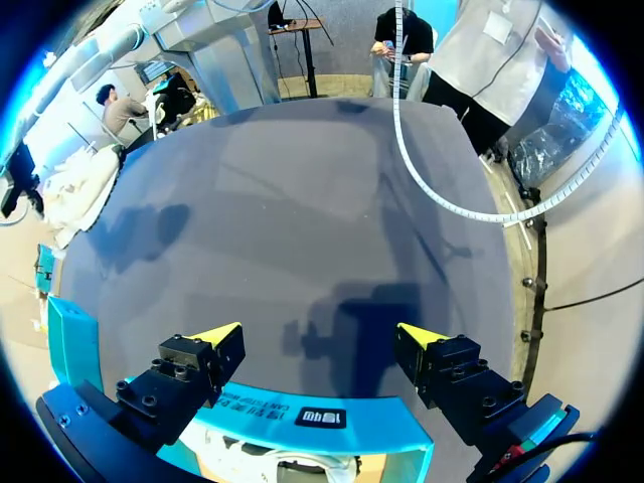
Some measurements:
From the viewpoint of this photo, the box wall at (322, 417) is 19.0 centimetres away.
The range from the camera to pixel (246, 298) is 31.5 centimetres.
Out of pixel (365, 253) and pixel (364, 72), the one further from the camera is pixel (364, 72).
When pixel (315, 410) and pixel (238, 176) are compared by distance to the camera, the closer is pixel (315, 410).
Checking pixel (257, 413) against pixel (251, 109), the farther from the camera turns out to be pixel (251, 109).
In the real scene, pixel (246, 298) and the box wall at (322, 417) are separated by 21.0 centimetres, point to point.
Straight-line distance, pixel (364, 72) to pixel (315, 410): 253.1 centimetres.
